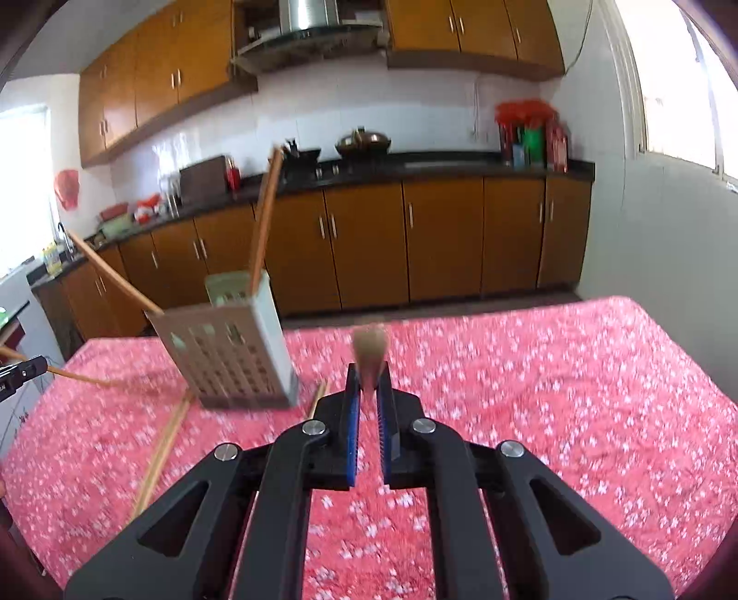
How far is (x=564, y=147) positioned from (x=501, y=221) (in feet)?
2.127

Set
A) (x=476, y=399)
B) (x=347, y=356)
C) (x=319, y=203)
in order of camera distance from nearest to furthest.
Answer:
(x=476, y=399) → (x=347, y=356) → (x=319, y=203)

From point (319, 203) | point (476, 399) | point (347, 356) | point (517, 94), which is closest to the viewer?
point (476, 399)

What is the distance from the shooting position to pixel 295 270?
58.28 inches

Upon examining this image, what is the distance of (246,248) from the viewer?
4.618 ft

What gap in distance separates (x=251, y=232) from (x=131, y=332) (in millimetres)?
1204

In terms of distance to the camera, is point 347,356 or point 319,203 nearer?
point 347,356

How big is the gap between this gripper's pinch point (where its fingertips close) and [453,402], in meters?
0.188

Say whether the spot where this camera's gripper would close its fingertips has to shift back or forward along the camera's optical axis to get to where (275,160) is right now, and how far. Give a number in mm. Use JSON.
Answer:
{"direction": "forward", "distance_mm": 38}

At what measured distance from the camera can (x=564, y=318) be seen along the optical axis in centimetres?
37.9

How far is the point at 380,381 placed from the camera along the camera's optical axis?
0.104 meters

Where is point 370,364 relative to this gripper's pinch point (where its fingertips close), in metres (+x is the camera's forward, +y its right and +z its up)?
(-0.024, 0.000, 0.012)

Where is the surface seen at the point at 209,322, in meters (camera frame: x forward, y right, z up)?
(0.228, -0.144, -0.020)

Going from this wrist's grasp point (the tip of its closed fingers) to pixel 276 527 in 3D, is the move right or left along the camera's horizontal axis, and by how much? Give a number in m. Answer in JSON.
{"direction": "left", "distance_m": 0.020}

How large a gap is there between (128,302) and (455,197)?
7.157 ft

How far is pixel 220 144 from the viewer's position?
1.614 m

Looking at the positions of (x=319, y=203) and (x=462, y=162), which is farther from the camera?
(x=462, y=162)

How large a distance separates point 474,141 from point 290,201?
128.4 cm

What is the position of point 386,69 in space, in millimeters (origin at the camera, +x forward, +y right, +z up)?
(1401, 116, 1496)

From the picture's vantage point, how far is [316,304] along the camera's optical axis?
1.589m

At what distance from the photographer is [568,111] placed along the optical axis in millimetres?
1165

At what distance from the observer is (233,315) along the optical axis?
0.744ft

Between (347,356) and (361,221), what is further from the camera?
(361,221)

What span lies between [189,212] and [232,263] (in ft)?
1.329

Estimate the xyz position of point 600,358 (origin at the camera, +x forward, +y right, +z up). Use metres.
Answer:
(0.285, 0.315, -0.080)

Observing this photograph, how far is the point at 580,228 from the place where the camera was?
131.4 cm

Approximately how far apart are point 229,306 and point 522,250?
1.560m
